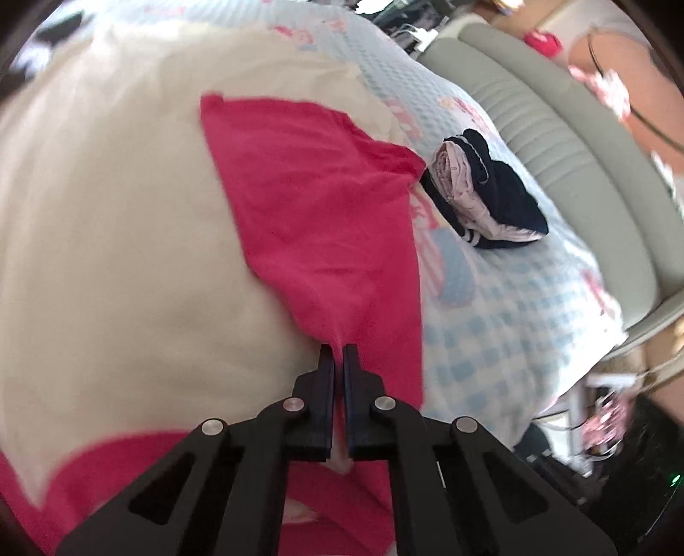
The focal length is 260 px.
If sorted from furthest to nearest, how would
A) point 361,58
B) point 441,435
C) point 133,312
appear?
point 361,58 → point 133,312 → point 441,435

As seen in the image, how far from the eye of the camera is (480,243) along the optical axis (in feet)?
0.945

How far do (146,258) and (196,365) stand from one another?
0.061 m

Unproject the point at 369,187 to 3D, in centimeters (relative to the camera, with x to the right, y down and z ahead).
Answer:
(2.6, -7.9, 20.5)

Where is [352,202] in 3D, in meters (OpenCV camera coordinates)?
(0.011, -0.061, 0.190)

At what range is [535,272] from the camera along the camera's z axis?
298 millimetres

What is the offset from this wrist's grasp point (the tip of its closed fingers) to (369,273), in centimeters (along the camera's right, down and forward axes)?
(2.1, -4.2, 3.7)

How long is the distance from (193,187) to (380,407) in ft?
0.522

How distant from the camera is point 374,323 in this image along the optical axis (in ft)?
0.501

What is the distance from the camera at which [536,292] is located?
27.8cm

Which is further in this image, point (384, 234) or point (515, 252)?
point (515, 252)

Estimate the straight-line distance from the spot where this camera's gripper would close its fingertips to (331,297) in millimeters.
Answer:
30

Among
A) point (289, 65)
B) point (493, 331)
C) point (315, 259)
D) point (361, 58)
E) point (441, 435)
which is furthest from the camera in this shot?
point (361, 58)

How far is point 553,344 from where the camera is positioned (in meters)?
0.246

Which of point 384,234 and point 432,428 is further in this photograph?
point 384,234

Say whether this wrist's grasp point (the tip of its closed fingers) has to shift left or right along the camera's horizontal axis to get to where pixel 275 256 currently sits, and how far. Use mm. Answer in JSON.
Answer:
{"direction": "left", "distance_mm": 33}

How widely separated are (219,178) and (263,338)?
0.358 feet

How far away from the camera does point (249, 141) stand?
0.586 feet

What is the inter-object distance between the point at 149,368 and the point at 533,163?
98.5 centimetres

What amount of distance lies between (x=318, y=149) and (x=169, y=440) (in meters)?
0.223

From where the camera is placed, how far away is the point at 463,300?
22.5 cm

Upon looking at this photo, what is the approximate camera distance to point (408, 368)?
15.0cm

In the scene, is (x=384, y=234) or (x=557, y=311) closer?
(x=384, y=234)

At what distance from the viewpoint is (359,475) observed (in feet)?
0.364

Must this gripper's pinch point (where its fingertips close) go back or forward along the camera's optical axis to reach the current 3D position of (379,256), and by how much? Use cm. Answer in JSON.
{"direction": "forward", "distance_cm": 4.9}

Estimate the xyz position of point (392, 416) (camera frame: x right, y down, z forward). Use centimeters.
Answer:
(1.6, 3.7, 6.8)

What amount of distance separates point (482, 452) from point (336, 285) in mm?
114
